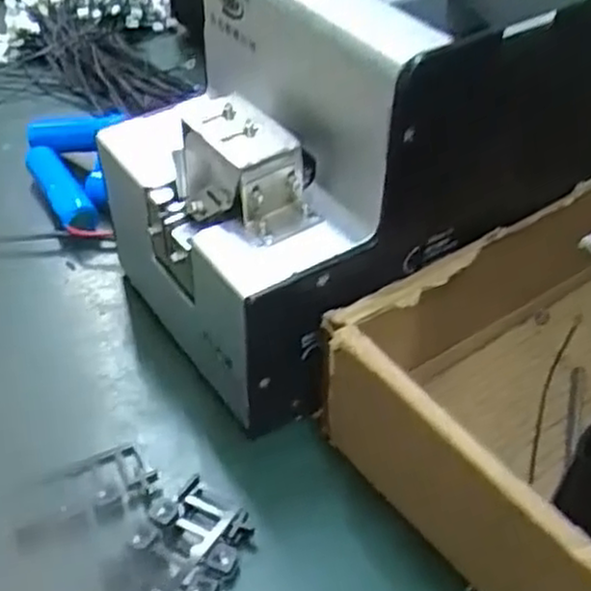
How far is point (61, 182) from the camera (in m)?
0.393
